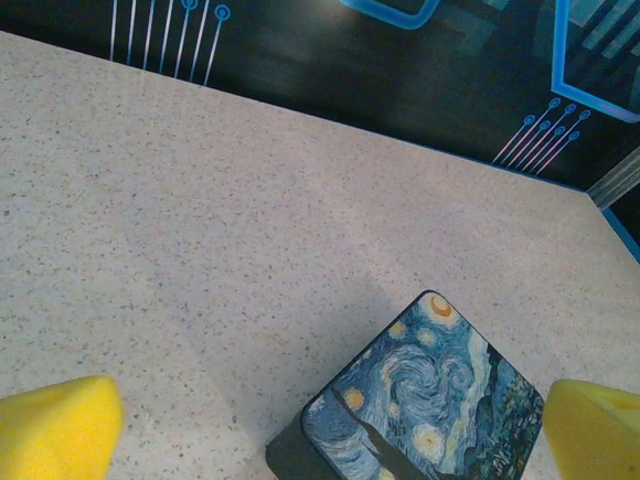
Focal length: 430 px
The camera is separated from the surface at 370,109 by 63 cm.
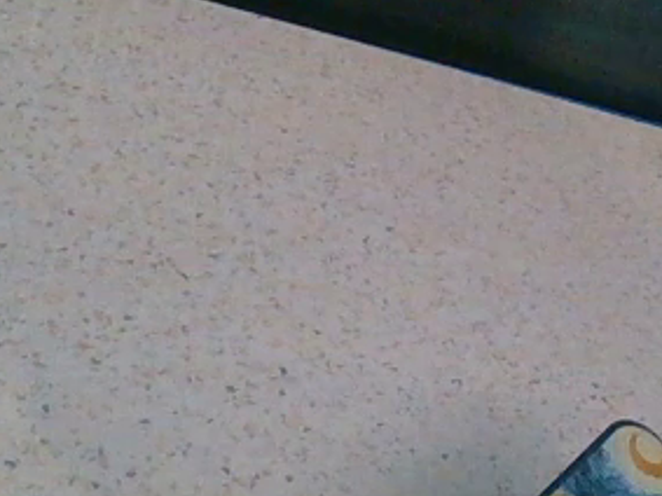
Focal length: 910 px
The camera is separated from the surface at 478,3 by 62 cm.
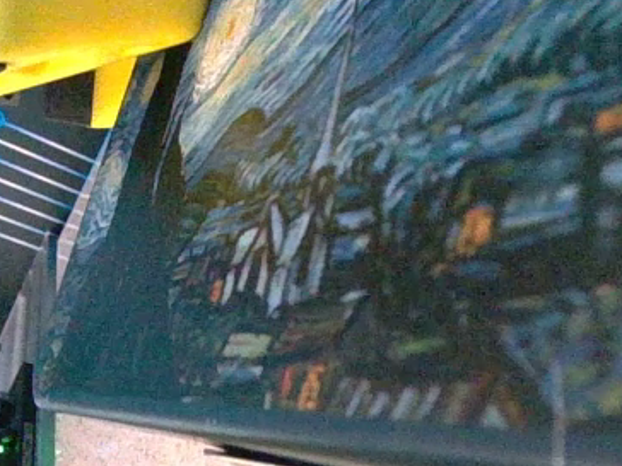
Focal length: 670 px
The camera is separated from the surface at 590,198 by 3 cm.
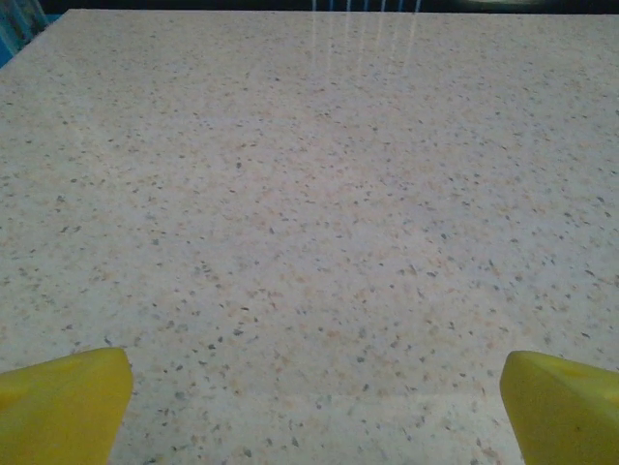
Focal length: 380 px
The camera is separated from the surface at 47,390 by 7 cm.
